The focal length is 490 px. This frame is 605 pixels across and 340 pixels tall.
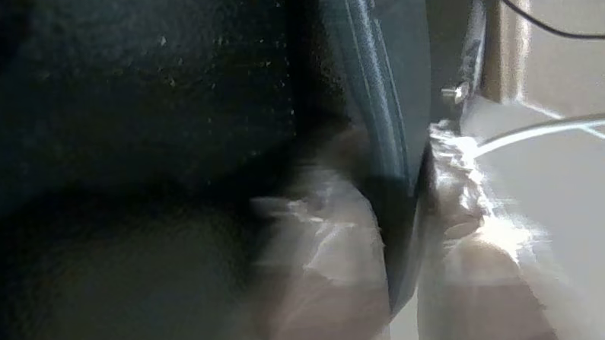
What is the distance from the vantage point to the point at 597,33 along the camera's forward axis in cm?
39.9

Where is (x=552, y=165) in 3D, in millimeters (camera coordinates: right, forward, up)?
(258, 487, 5)

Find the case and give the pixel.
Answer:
(384, 96)

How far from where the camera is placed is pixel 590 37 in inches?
16.09

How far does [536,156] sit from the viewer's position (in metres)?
0.498

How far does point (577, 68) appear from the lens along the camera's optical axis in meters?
0.449

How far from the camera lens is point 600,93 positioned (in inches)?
17.98

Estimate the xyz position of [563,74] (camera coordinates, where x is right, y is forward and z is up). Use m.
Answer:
(0.261, 0.468, 0.096)

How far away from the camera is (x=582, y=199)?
0.460 m

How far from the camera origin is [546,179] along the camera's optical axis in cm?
48.3

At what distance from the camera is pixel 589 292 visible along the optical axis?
0.425m
